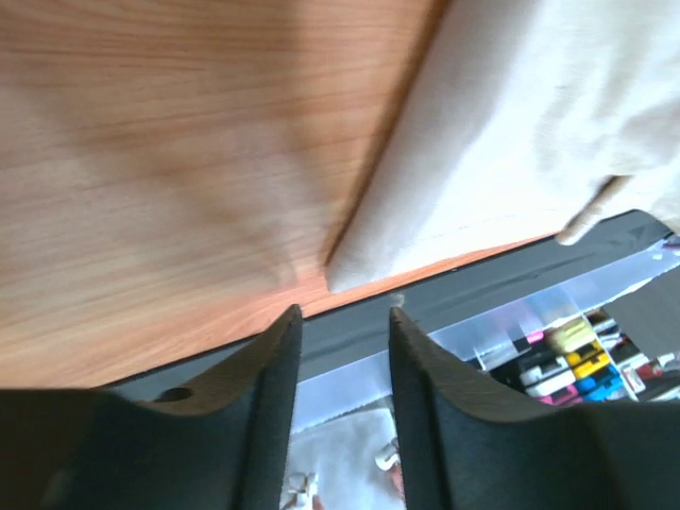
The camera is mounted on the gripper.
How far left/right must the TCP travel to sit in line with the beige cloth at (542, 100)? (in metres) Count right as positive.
0.047
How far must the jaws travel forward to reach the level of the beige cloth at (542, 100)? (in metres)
0.010
